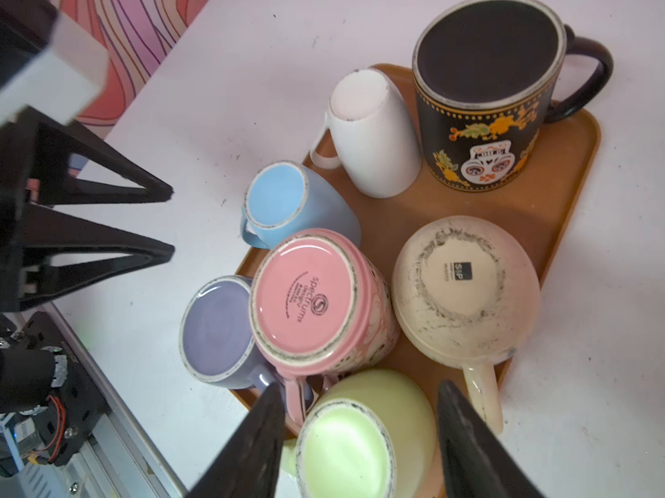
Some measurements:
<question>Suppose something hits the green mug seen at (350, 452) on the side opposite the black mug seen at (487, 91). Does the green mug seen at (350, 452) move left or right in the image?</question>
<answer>right</answer>
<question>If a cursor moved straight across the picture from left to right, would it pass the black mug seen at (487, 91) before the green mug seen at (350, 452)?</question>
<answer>no</answer>
